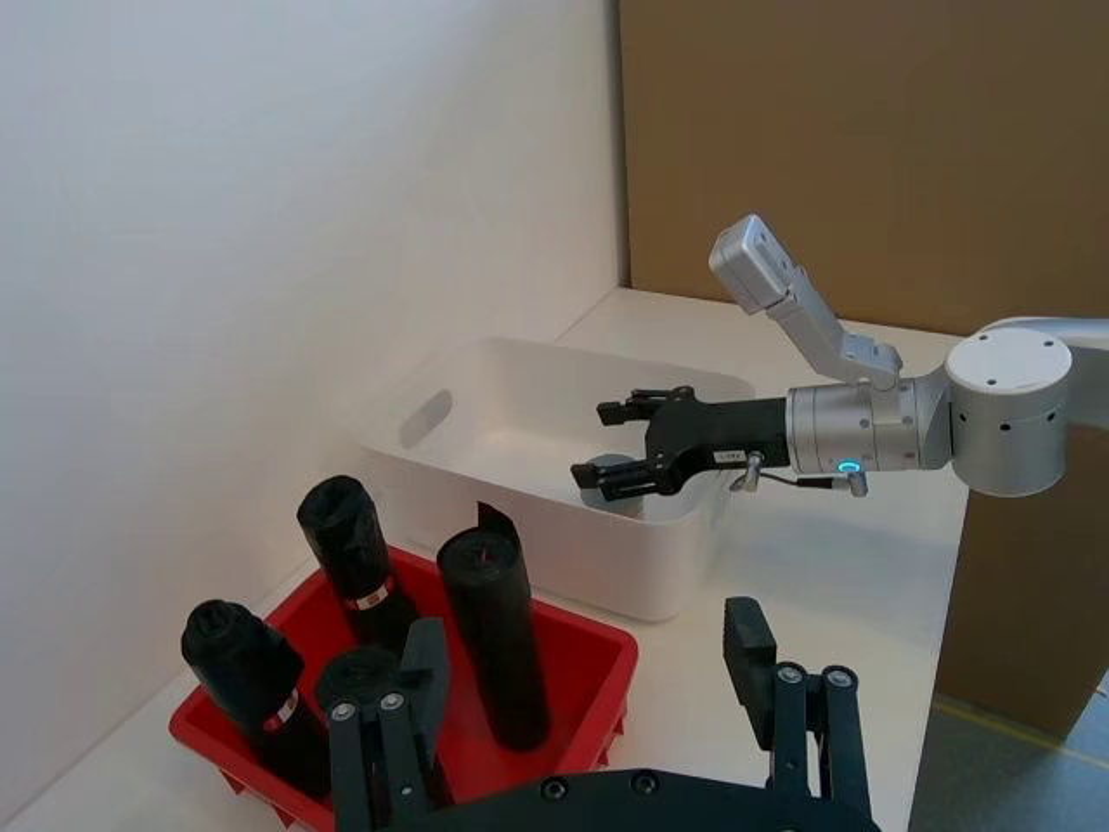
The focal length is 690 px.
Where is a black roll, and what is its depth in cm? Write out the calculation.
Pixel: (479, 562)
Edges: (465, 639), (531, 618)
Span in the image = √((531 − 465)² + (639 − 618)²) = 69 px
Real span ≈ 3.8 cm
Depth = focal length × real span ÷ span in the image = 690 × 3.8 ÷ 69 = 38.0 cm
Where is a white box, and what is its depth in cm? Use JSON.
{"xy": [491, 425], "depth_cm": 71.9}
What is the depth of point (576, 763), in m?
0.361
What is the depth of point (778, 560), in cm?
57.3
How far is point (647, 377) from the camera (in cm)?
61.5
